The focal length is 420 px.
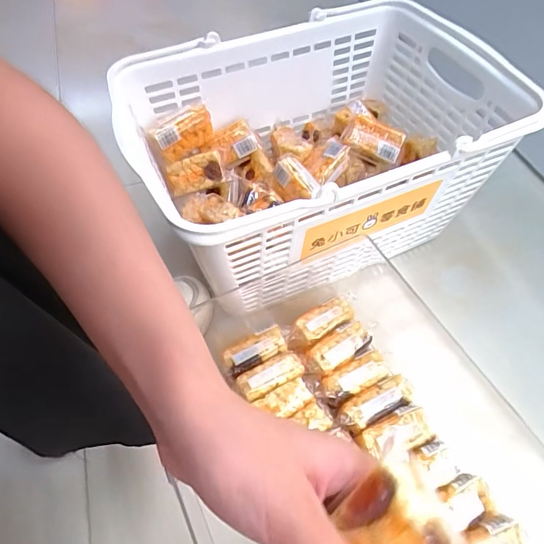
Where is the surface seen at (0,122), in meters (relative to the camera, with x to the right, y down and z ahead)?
(-0.136, -0.075, 0.208)

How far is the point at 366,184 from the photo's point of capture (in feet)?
1.319

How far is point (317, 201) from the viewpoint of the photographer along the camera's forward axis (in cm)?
37.2

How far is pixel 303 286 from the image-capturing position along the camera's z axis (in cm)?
54.3

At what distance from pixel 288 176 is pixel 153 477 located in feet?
1.228

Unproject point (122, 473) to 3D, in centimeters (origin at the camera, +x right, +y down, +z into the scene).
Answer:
(-15.7, 21.1, 44.8)

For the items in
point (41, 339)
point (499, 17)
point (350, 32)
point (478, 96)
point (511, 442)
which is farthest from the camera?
point (499, 17)

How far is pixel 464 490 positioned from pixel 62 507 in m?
0.403

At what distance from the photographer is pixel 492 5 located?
124.1 cm

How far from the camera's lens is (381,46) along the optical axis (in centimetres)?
60.8

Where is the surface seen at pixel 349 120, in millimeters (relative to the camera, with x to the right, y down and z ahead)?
(111, -218, 603)

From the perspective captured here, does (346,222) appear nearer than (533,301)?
Yes

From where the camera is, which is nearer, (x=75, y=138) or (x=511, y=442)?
(x=75, y=138)

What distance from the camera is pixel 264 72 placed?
1.886 feet

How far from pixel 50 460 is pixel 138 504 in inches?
4.41

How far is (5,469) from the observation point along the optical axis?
0.449 metres

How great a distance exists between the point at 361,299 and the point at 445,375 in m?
0.127

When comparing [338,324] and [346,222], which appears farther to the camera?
[338,324]

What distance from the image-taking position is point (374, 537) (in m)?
0.167

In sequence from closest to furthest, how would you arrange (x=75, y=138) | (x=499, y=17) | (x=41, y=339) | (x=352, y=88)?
(x=75, y=138), (x=41, y=339), (x=352, y=88), (x=499, y=17)

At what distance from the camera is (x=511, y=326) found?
546mm

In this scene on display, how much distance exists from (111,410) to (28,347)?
0.255ft

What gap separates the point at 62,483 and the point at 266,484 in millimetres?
389
